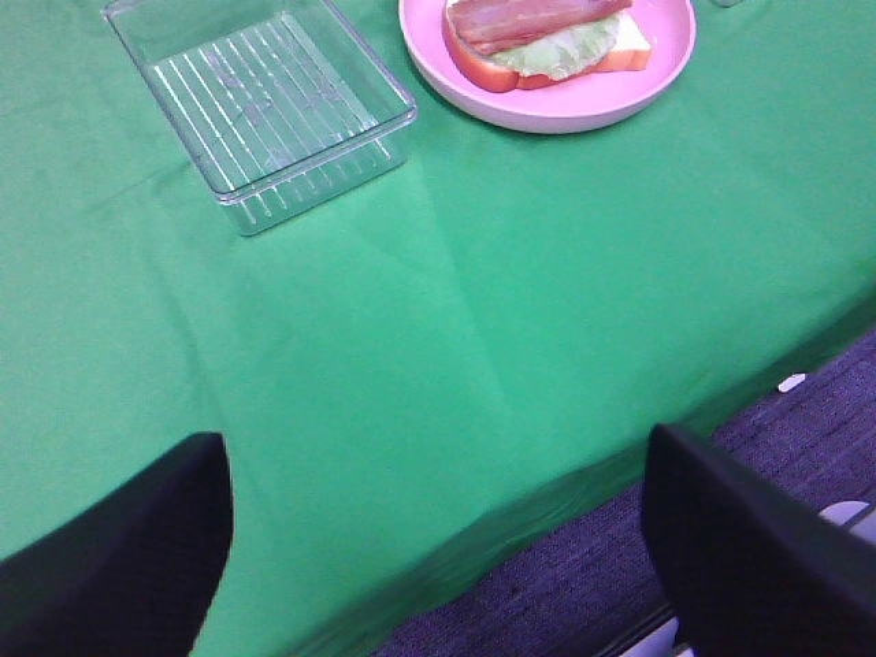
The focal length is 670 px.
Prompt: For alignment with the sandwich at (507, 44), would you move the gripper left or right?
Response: Right, that's it.

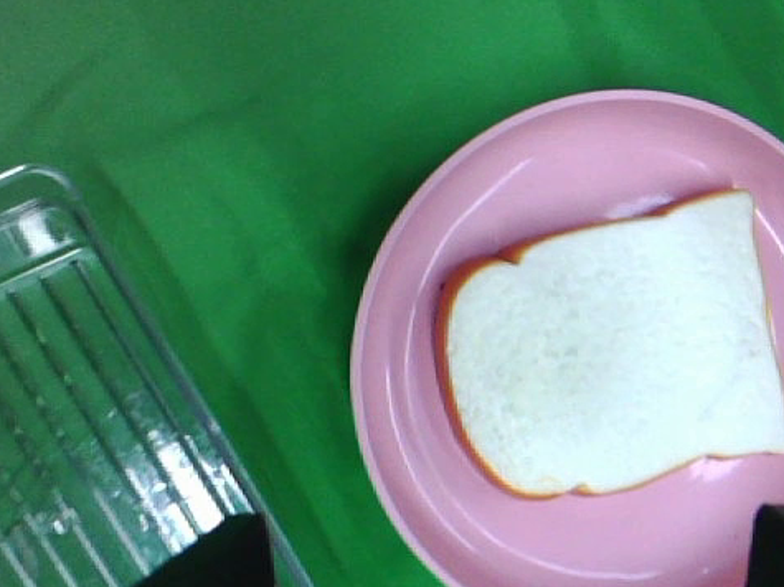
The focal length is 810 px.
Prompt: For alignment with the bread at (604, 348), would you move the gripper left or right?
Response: Right, that's it.

